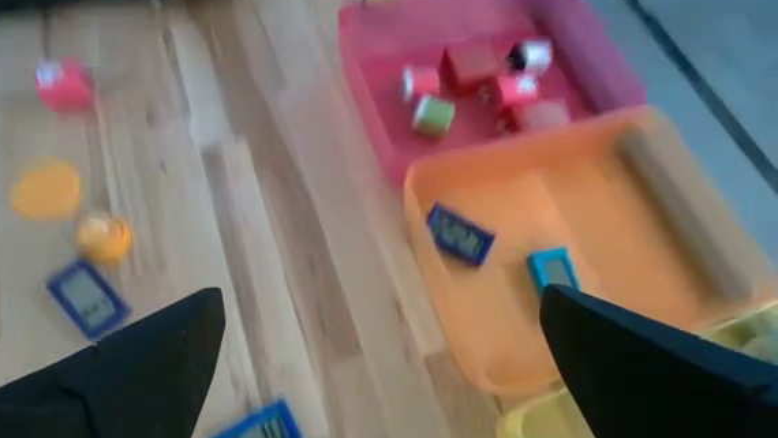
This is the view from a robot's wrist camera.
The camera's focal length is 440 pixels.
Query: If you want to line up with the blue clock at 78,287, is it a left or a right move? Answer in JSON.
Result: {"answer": "left"}
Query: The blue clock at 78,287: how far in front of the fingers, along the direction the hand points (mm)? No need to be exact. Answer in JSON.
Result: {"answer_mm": 218}
